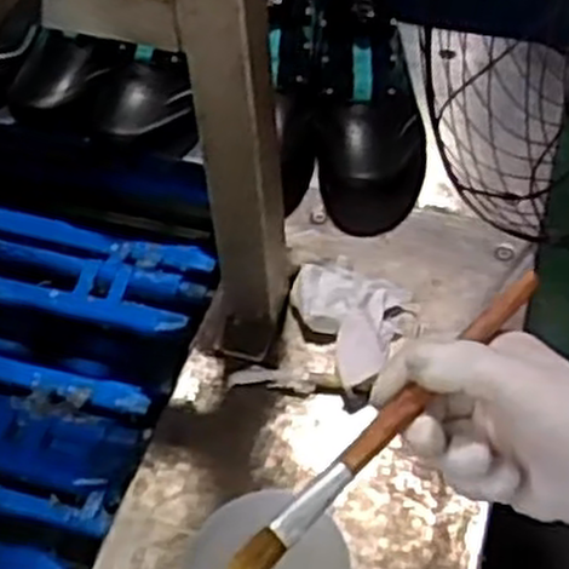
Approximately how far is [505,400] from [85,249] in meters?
0.555

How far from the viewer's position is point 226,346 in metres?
0.735

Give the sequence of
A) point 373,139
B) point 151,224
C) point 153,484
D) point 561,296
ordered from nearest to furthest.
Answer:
point 153,484
point 373,139
point 151,224
point 561,296

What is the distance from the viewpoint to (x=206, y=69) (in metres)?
0.554

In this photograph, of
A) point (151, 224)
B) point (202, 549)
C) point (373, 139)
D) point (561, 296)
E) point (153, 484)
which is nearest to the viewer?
point (202, 549)

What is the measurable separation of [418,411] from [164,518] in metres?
0.295

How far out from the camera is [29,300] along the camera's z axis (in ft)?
2.814

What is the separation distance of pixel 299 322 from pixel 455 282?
130mm

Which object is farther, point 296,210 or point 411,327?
point 296,210

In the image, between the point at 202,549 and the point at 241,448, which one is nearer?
the point at 202,549

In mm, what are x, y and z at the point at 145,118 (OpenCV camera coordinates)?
(-121, -145, 831)

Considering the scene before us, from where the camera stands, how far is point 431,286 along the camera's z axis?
0.765 m

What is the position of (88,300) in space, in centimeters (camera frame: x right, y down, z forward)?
(-16.9, 1.3, 84.6)

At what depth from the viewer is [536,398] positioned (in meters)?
0.412

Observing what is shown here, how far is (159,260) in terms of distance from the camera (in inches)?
33.86

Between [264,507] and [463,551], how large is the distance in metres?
0.144

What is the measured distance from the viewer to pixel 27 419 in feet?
2.492

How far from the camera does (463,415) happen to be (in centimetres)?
46.0

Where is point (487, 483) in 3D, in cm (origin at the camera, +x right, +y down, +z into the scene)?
(9.0, 8.7, 43.3)

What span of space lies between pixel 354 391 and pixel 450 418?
24.5 cm

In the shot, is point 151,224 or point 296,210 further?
point 151,224

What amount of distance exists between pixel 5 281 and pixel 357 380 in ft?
1.153

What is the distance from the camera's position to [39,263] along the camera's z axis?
2.867 feet
